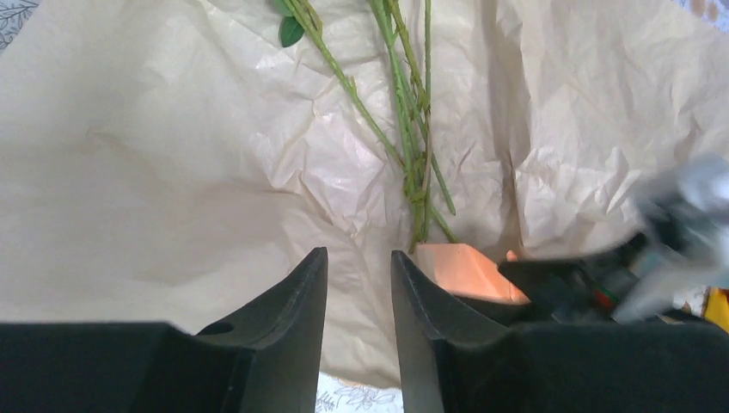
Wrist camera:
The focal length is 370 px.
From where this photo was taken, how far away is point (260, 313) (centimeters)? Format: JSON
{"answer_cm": 8.2}
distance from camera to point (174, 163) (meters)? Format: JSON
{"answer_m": 0.263}
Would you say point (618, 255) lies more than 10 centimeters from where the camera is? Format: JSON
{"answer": true}
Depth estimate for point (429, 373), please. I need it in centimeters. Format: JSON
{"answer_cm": 6.6}
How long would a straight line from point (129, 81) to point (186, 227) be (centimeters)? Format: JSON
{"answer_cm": 10.7}
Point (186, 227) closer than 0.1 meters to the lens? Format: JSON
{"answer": false}
